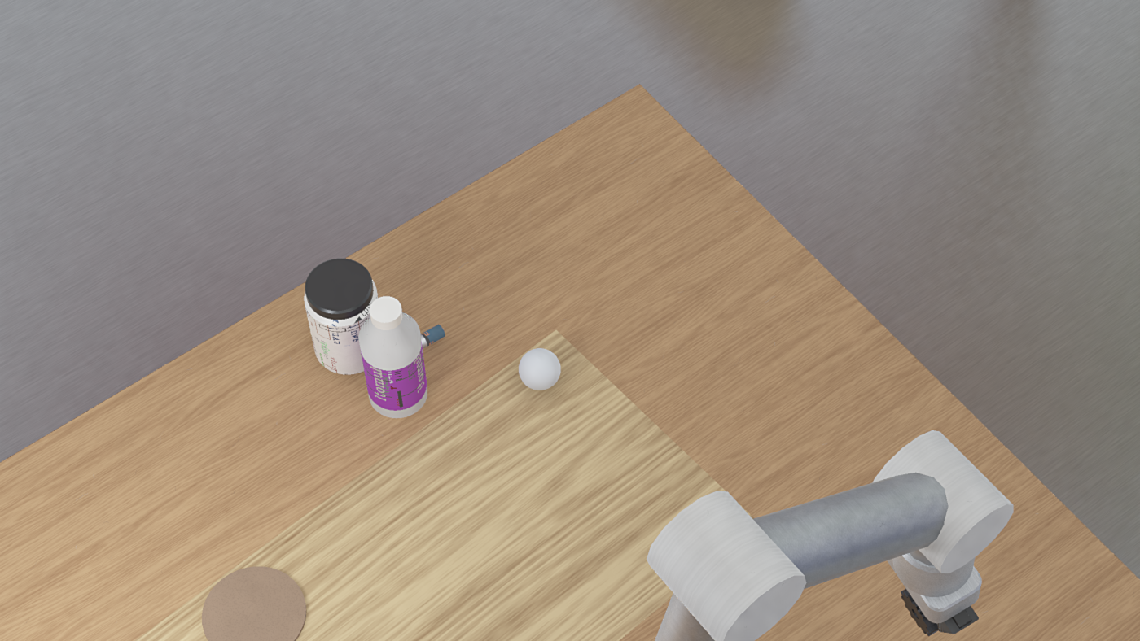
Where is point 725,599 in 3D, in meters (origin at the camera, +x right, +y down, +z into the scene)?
(0.100, 0.179, 1.278)

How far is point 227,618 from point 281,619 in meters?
0.050

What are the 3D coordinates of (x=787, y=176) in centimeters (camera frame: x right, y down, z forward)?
(34.6, -22.9, 319.7)

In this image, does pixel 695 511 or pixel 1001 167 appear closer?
pixel 695 511

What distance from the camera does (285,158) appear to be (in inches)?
126.97

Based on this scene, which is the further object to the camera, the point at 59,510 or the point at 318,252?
the point at 318,252

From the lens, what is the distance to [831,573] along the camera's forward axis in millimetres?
1359

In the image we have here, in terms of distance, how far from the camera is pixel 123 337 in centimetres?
303.8

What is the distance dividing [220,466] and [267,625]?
0.183 metres

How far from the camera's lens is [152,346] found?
3.028 m

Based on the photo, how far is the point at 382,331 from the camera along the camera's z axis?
6.205 feet

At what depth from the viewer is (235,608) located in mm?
1876

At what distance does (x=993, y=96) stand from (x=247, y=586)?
1826mm

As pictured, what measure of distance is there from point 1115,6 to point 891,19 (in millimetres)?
384

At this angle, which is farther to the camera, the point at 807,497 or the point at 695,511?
the point at 807,497

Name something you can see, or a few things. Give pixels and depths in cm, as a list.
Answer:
- jar [339,312]: 192.8 cm
- bottle [392,359]: 190.5 cm

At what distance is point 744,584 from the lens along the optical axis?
127.6 cm

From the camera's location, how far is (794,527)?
4.390 ft
